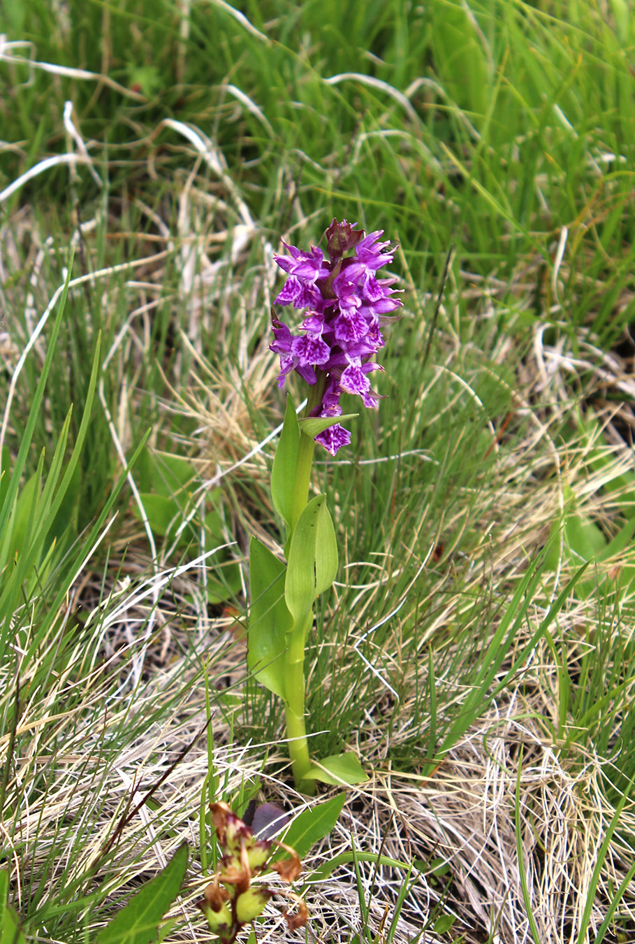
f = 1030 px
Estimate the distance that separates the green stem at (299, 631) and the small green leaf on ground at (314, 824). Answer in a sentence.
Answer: In the real scene, the green stem at (299, 631) and the small green leaf on ground at (314, 824) are separated by 0.06 m, point to point.
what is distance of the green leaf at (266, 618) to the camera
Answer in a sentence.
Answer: The range from the camera to the green leaf at (266, 618) is 0.36 m.
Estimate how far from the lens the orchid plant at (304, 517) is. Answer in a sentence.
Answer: From the lens, the orchid plant at (304, 517) is about 0.33 m away.
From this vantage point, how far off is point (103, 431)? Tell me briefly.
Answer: The z-distance from the camera to point (103, 431) is 0.47 m.
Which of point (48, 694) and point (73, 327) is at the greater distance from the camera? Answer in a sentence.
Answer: Of point (48, 694) and point (73, 327), the one with the larger depth is point (73, 327).
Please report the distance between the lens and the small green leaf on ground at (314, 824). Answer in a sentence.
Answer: The camera is separated from the small green leaf on ground at (314, 824) by 0.34 m.
